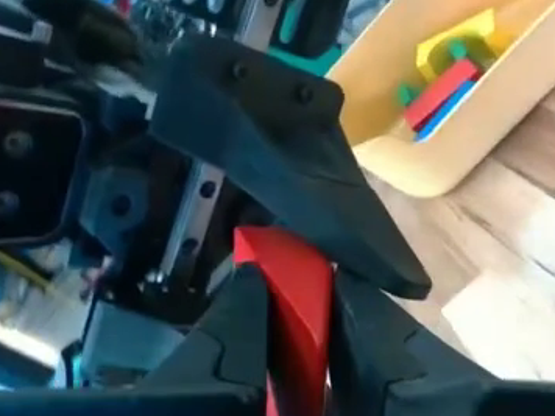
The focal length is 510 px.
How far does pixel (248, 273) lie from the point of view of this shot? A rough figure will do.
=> 10 centimeters
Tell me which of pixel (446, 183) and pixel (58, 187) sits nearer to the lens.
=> Pixel (58, 187)
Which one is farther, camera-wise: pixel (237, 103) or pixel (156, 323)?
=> Pixel (156, 323)
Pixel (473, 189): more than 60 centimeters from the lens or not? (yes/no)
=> No
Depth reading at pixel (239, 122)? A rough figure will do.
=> 13 centimeters
